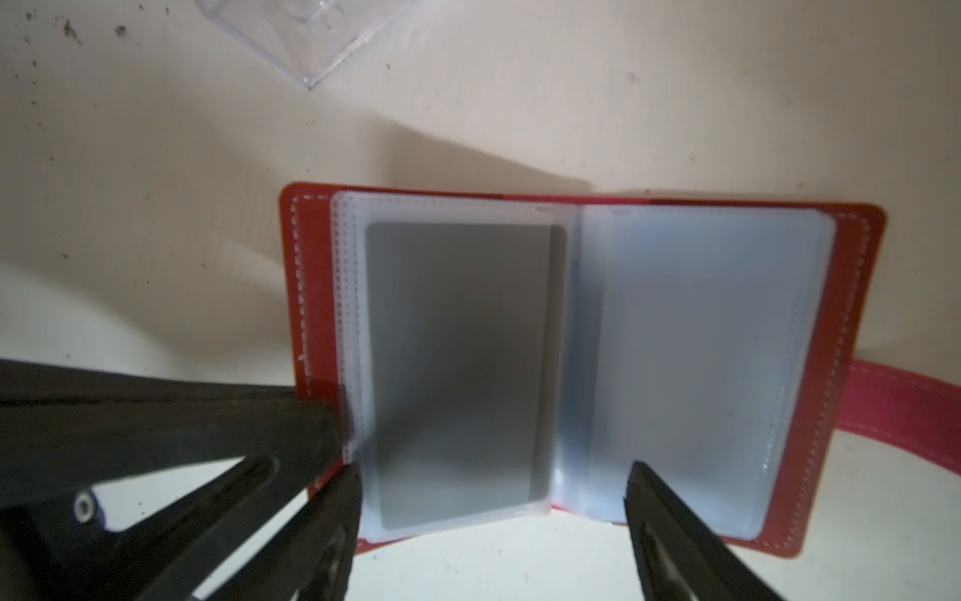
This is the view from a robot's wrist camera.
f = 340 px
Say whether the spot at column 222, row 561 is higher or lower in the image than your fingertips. The spot at column 222, row 561 is lower in the image.
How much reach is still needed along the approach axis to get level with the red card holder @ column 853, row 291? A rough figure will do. 0.02 m from the fingertips.
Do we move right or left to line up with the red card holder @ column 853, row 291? Right!
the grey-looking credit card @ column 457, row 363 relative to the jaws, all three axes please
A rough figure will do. Estimate: 0.01 m to the left, 0.03 m up and 0.02 m forward.
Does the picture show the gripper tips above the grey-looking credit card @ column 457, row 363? No.
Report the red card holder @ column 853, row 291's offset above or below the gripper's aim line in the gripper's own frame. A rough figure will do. Move 0.05 m up.
